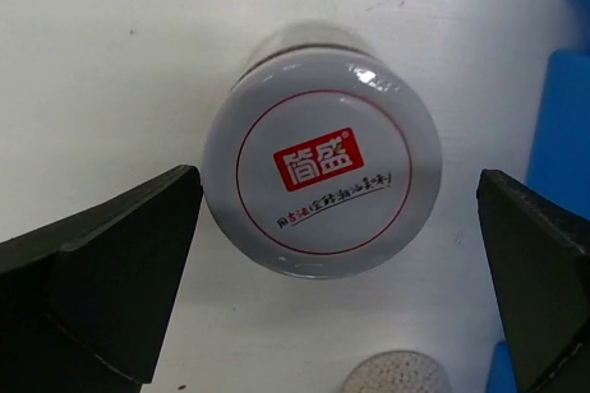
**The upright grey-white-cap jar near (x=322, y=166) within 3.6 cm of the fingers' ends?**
yes

